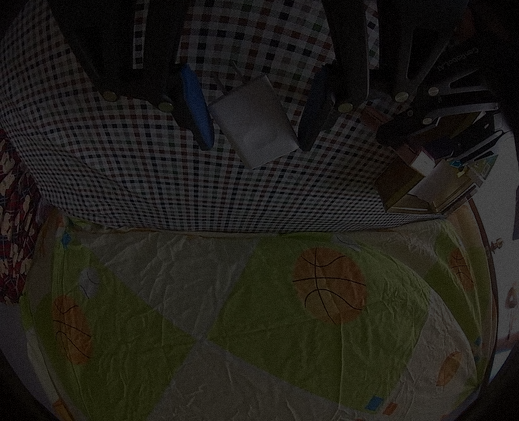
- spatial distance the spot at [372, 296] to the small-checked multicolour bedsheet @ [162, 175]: 43.1 cm
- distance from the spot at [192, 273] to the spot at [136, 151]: 22.6 cm
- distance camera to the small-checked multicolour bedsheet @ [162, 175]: 24.0 cm
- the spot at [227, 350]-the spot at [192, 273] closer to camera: The spot at [227, 350]
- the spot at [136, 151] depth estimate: 20.0 cm
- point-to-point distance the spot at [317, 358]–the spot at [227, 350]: 15.5 cm
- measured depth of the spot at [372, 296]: 31.8 cm
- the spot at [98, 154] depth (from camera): 19.1 cm
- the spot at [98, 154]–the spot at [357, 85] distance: 27.6 cm
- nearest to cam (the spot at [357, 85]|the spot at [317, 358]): The spot at [357, 85]
